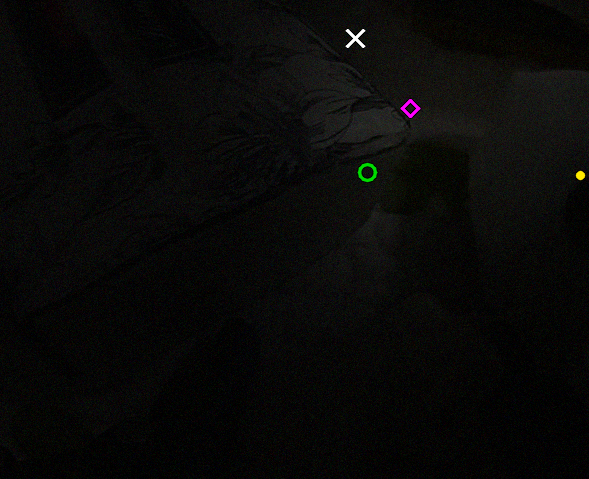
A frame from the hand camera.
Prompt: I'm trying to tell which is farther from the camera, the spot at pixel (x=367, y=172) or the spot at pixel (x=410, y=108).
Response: I think the spot at pixel (x=410, y=108).

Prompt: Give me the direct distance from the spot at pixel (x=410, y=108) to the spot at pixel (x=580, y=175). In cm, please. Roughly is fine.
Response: The distance is about 7 cm.

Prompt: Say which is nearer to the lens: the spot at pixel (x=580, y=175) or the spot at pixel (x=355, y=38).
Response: Pretty sure it's the spot at pixel (x=580, y=175).

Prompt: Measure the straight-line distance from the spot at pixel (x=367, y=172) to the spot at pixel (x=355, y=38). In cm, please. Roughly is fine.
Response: Roughly 10 cm in a straight line.

